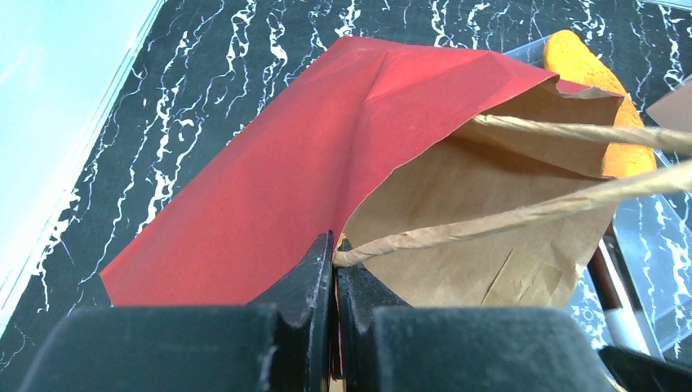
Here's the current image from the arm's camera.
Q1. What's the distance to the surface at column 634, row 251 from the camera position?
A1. 40.6 cm

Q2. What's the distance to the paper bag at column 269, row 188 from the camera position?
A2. 17.1 cm

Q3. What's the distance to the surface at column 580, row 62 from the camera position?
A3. 43.9 cm

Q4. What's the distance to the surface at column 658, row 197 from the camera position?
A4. 42.8 cm

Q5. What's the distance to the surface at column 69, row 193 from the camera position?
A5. 39.3 cm

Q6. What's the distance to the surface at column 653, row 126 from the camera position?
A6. 45.7 cm

